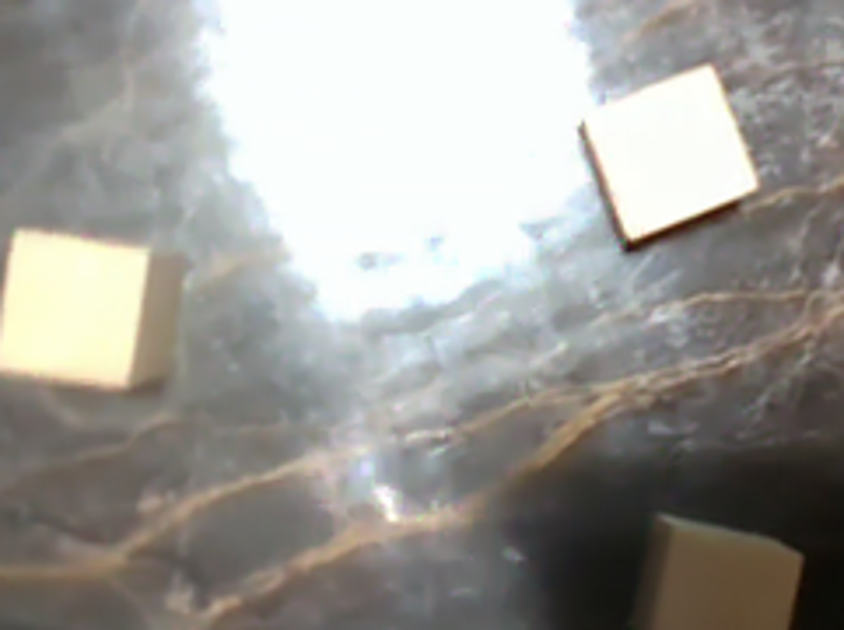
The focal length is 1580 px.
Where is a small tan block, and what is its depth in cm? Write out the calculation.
Position in the image: (719, 596)
Endpoints: (642, 582), (793, 612)
Size in the image = √((793 - 642)² + (612 - 582)²) = 154 px
True size ≈ 2.2 cm
Depth = focal length × true size / size in the image = 1580 × 2.2 / 154 = 22.6 cm
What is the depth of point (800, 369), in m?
0.24
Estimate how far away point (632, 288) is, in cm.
24.5
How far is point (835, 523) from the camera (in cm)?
24.6
